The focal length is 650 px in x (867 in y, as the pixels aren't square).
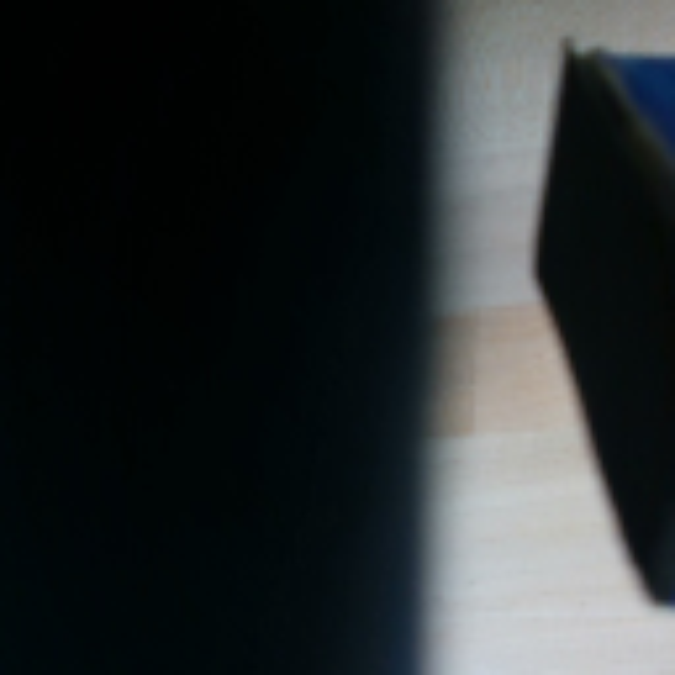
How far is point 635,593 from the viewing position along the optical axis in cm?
23.7

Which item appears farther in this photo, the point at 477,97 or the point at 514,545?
the point at 514,545

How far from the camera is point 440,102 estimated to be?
0.161 metres

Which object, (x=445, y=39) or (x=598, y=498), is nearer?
(x=445, y=39)

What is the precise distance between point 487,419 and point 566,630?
8.6cm

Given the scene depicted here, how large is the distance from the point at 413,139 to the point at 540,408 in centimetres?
7.9

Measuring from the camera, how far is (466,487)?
8.49 inches

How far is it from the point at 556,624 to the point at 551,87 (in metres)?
0.154

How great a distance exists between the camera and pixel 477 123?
16.4 cm

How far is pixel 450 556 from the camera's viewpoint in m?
0.229

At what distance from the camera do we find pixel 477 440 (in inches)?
8.16

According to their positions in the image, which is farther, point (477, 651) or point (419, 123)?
point (477, 651)

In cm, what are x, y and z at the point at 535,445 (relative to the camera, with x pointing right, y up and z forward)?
(6.3, -2.6, 20.8)

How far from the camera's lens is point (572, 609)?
0.791 ft

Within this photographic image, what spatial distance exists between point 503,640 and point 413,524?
5.9cm

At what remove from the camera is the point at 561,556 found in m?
0.230

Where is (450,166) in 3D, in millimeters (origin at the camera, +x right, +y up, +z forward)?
(29, 33, 168)
